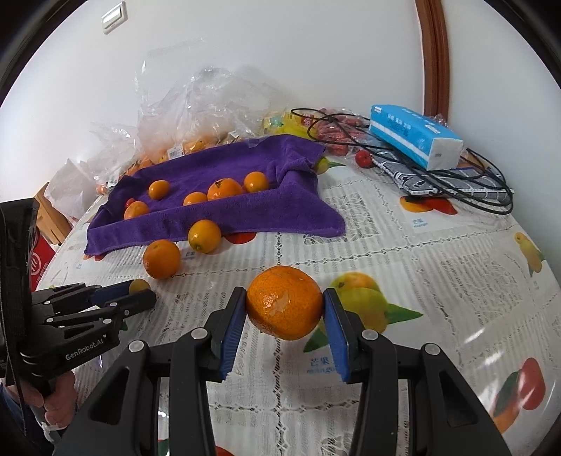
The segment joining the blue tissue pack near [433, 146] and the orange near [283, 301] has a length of 11.1 inches.
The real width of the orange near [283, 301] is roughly 1.6 inches.
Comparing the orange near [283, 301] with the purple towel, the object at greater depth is the purple towel.
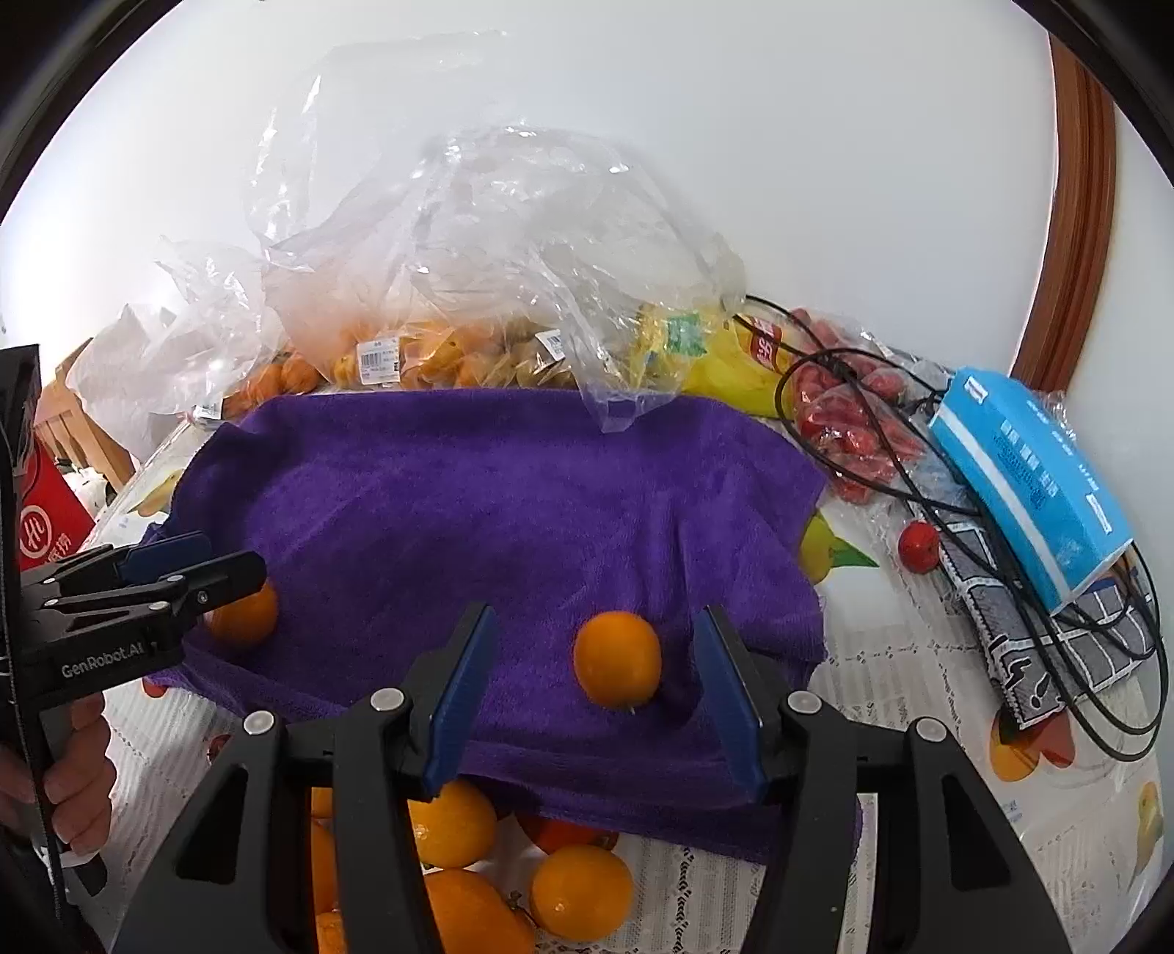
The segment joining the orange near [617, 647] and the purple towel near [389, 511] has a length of 6.3 inches.
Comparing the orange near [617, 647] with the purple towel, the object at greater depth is the purple towel.
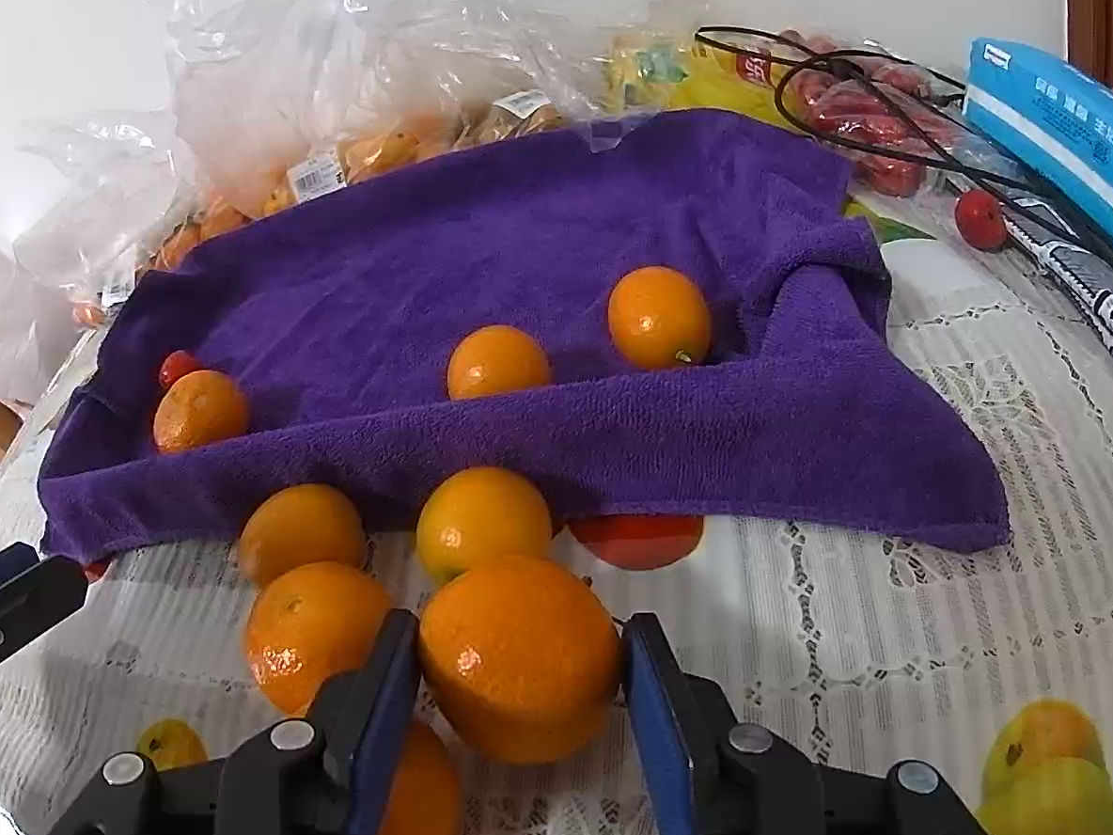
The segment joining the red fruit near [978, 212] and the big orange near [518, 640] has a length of 10.2 inches.
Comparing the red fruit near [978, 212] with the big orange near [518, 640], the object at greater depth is the red fruit.
